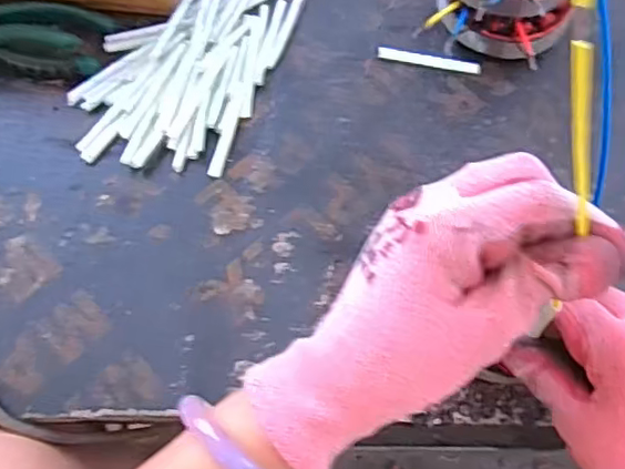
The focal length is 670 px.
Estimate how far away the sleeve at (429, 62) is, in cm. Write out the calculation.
Opposite edges: (376, 52), (481, 70)
Real span ~ 7.1 cm
Span in pixels = sqrt((481 - 376)**2 + (70 - 52)**2) = 107 px
Depth = focal length * real span / span in pixels = 670 * 7.1 / 107 = 44.5 cm
